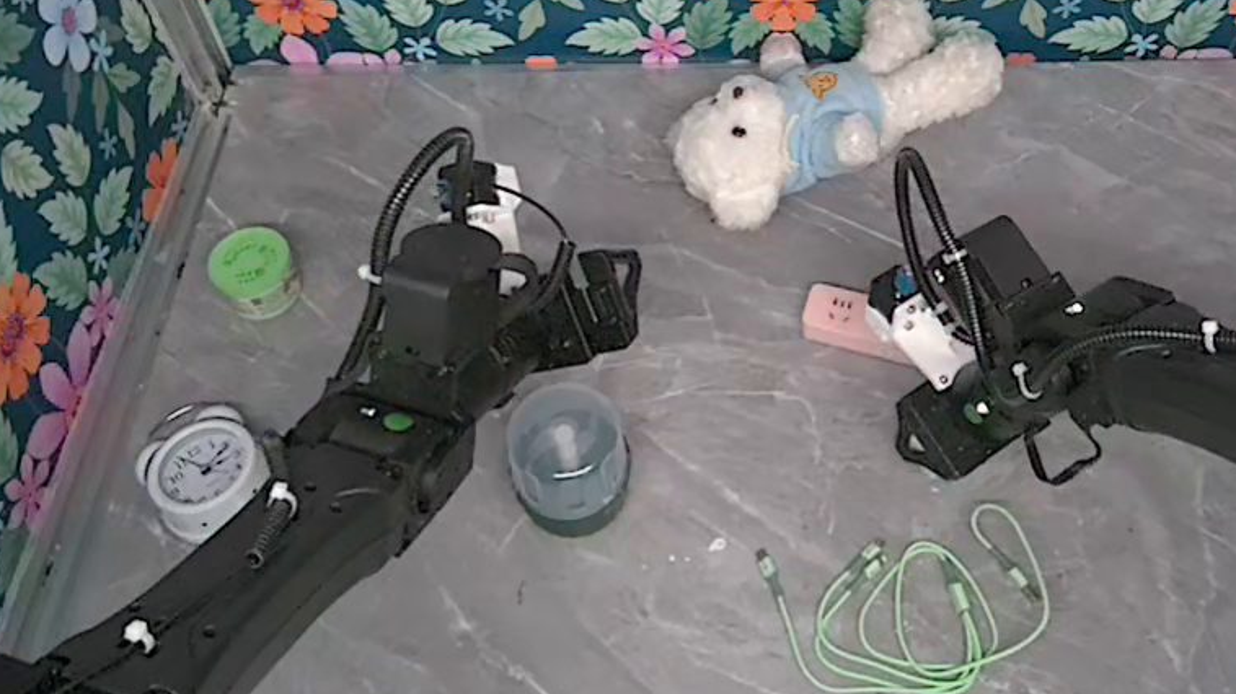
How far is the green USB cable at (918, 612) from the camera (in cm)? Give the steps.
Actual size ~ 20.0 cm
Opposite edges: (782, 638), (1053, 585)
Apparent size = sqrt((1053 - 782)**2 + (638 - 585)**2) = 276 px
Focal length ~ 1190 px
Distance from the camera = focal length * actual size / apparent size = 1190 * 20.0 / 276 = 86.2 cm
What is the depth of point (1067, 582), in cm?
89.5
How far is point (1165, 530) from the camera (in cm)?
92.0
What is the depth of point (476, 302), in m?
0.665
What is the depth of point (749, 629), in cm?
87.3
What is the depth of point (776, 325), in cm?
103.9
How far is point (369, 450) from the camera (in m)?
0.612
